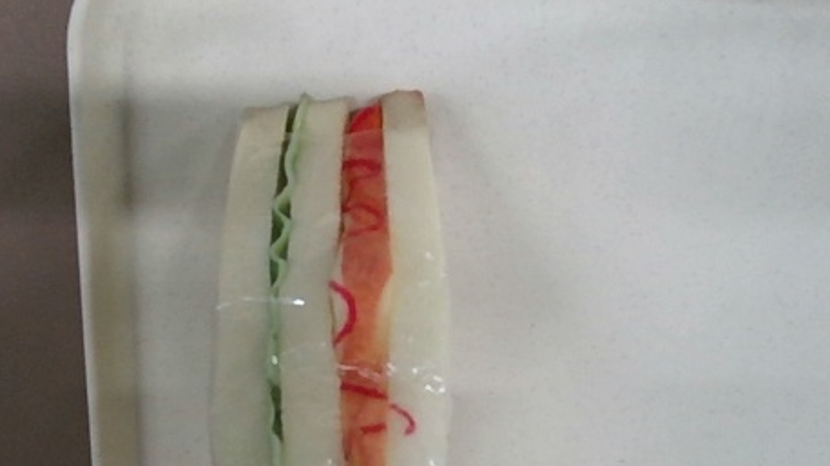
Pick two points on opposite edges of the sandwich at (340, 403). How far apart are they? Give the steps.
Actual span ≈ 5.0 cm
Edge pixels: (212, 403), (450, 403)
Span in pixels = 450 - 212 = 238 px
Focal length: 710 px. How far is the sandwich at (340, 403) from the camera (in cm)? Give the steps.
Depth = focal length · actual span / span in pixels = 710 · 5.0 / 238 = 14.9 cm
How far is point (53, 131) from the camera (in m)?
0.195
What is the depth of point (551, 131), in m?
0.191
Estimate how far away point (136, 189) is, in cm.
19.7
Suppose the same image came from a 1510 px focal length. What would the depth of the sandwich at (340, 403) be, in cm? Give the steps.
Depth = focal length · actual span / span in pixels = 1510 · 5.0 / 238 = 31.7 cm
